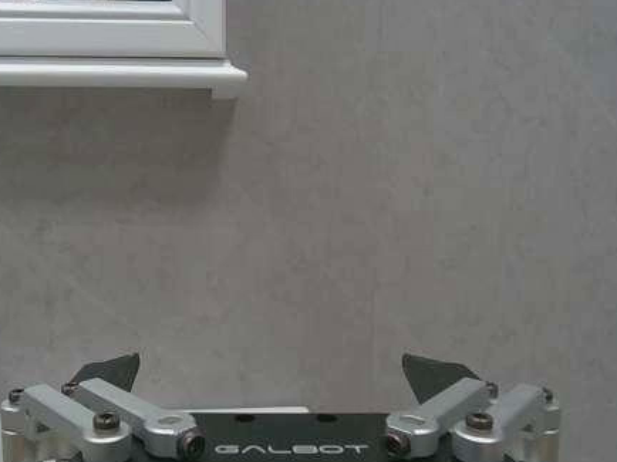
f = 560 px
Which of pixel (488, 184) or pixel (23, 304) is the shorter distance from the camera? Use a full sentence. For pixel (488, 184) versus pixel (23, 304), closer to the camera is pixel (23, 304).
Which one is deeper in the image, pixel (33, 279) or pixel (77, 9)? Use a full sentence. As for pixel (77, 9) and pixel (33, 279), the farther away is pixel (33, 279).
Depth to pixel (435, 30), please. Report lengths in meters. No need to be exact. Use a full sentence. Pixel (435, 30) appears at a camera distance of 0.64 meters.
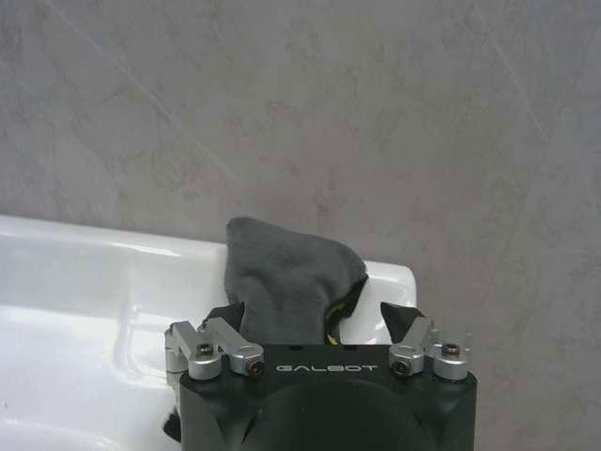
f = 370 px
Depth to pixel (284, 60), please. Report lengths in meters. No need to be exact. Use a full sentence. Pixel (284, 60) appears at a camera distance of 0.23 meters.
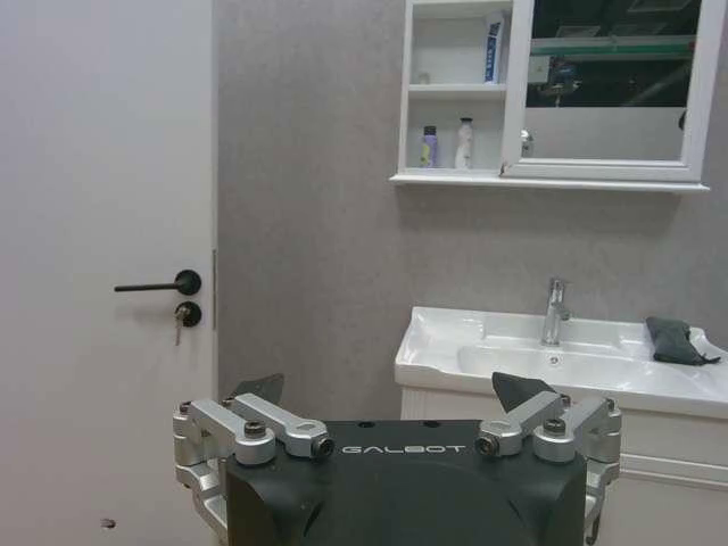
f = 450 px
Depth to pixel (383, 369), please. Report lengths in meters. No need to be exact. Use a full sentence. Pixel (383, 369) appears at a camera distance of 1.41 meters.
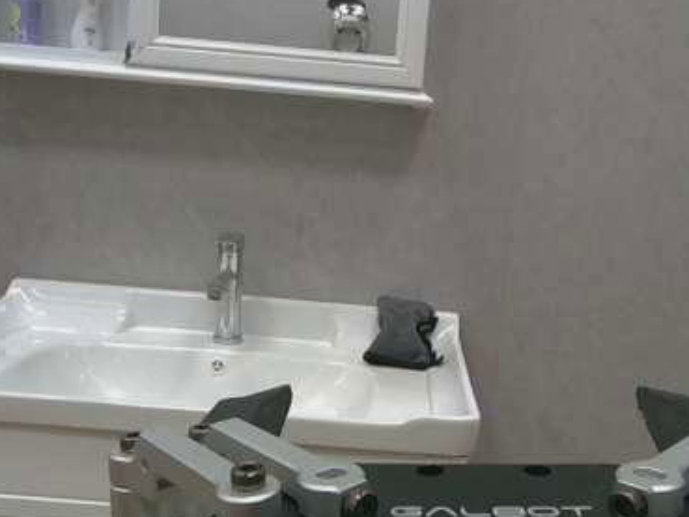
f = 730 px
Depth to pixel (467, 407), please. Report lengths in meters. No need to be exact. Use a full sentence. Pixel (467, 407) appears at a camera distance of 0.91 meters.
